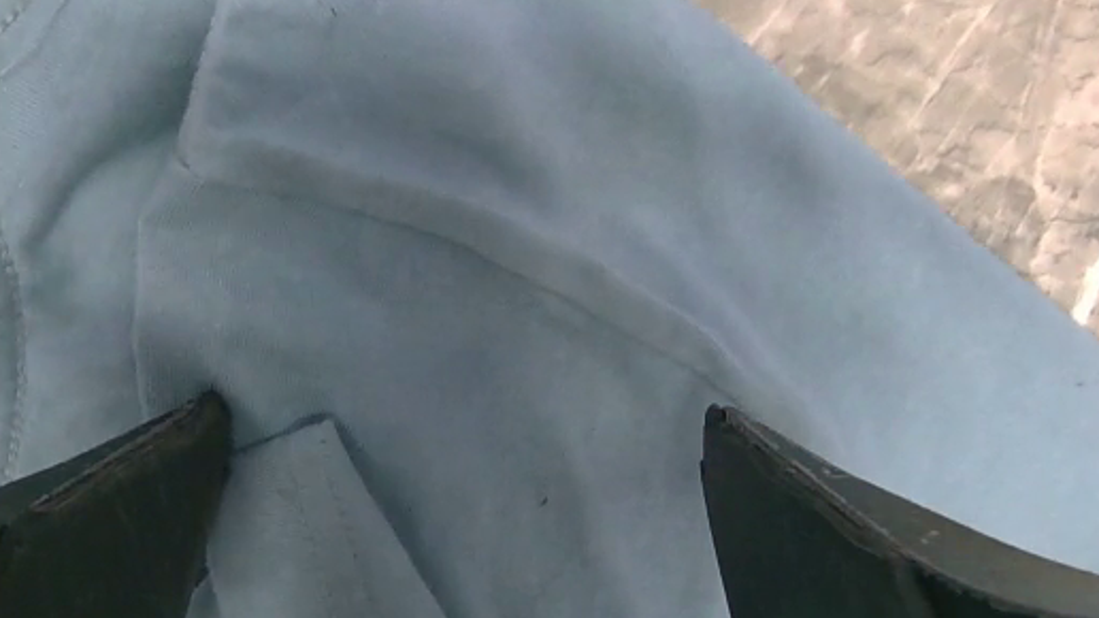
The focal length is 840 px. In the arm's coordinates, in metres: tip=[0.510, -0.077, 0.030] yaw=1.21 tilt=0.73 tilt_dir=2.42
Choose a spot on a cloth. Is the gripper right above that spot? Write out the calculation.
Cloth: at (294, 114)
Where the gripper would land: (449, 406)
Gap right in the picture ≈ -0.026 m
Gap up in the picture ≈ 0.053 m
Picture right, in the arm's axes = (cos(yaw), sin(yaw)) = (cos(1.21), sin(1.21)) = (0.353, 0.936)
Picture up, in the arm's axes = (-sin(yaw), cos(yaw)) = (-0.936, 0.353)
Move = gap right * picture right + gap up * picture up = -0.026 * (0.353, 0.936) + 0.053 * (-0.936, 0.353) = (-0.059, -0.006) m
Goal = tip + move = (0.510, -0.077) + (-0.059, -0.006) = (0.451, -0.083) m
Distance to move = sqrt((-0.059)^2 + (-0.006)^2) = 0.059 m
Lined up (within 0.02 m)? 0.059 >= 0.02, so no
